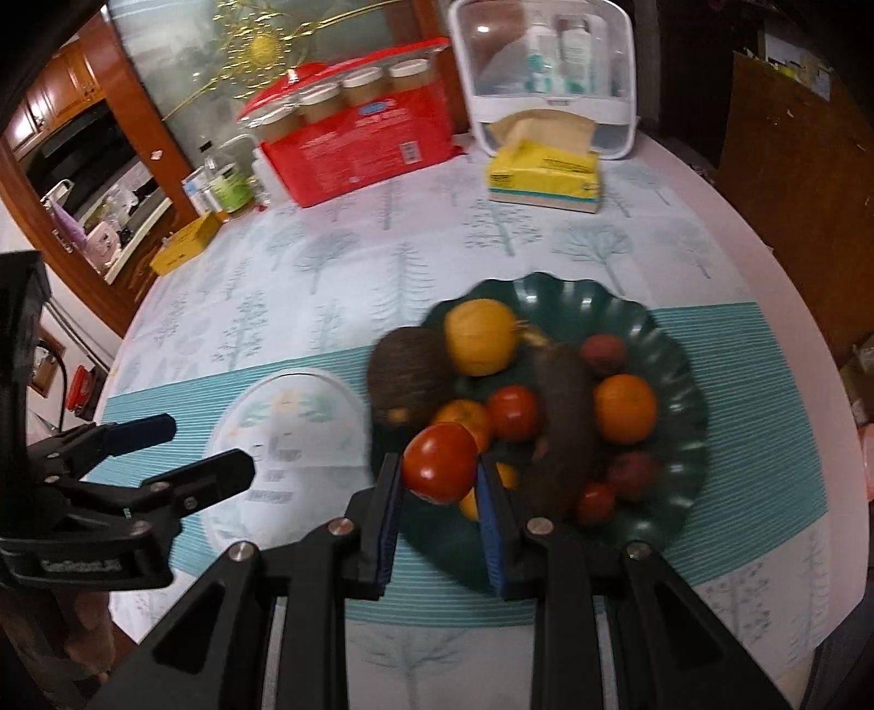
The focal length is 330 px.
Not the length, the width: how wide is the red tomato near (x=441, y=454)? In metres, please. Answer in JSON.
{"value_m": 0.026}
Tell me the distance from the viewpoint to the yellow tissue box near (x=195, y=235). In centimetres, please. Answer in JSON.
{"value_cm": 51.0}
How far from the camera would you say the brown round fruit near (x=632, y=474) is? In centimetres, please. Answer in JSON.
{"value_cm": 16.7}
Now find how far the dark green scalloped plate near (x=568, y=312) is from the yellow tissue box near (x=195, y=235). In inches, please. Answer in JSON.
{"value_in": 27.6}
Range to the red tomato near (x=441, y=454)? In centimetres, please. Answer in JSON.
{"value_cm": 10.9}
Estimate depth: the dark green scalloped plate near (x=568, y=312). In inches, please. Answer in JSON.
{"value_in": 9.9}
